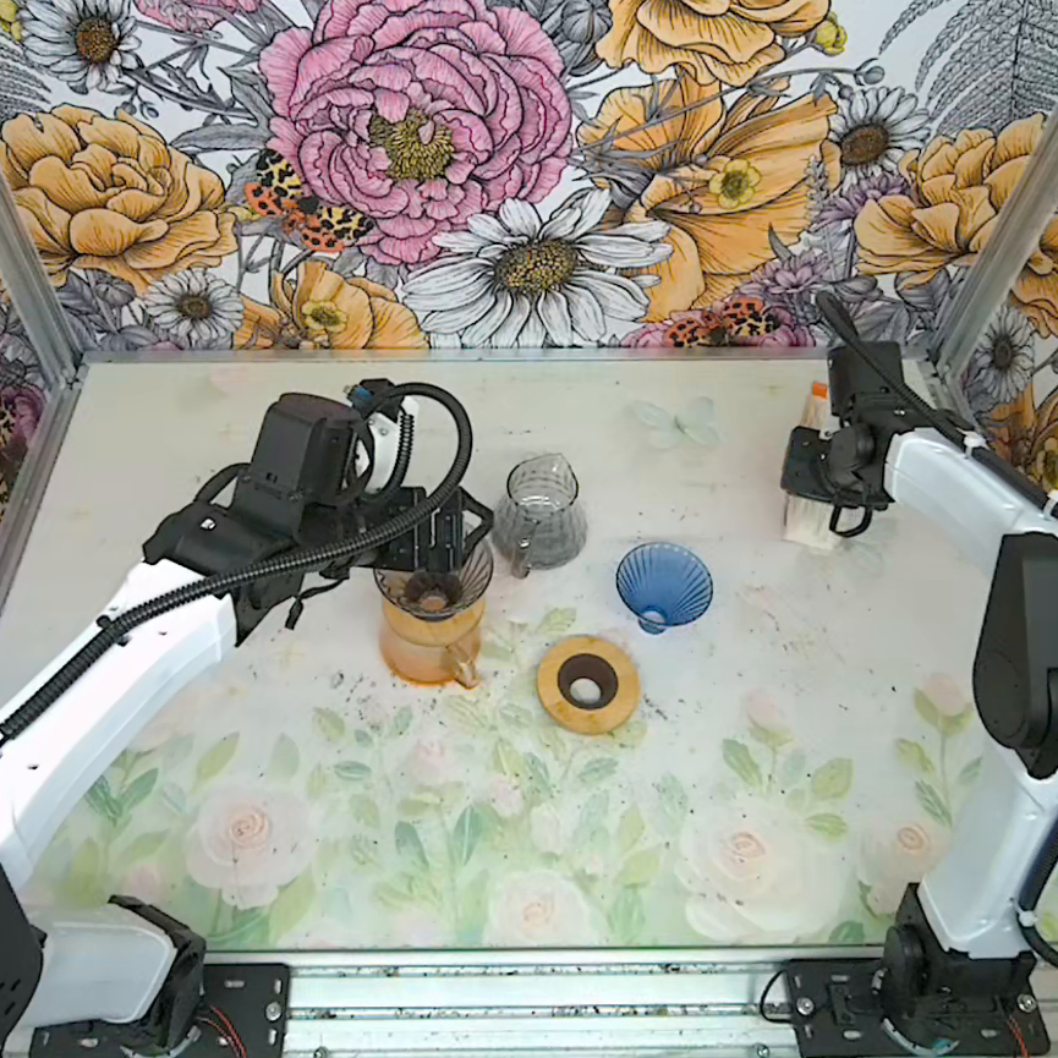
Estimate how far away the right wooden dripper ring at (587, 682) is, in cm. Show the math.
Edges: (551, 646), (623, 718)
Actual size ≈ 10.0 cm
Size in the image = √((623 − 551)² + (718 − 646)²) = 102 px
Focal length ≈ 930 px
Depth = focal length × actual size ÷ size in the image = 930 × 10.0 ÷ 102 = 91.2 cm
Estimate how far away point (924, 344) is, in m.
1.274
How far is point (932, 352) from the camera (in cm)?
127.2
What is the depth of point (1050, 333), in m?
1.079
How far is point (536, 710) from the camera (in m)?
0.916
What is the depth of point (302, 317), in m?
1.240
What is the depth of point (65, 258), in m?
1.157
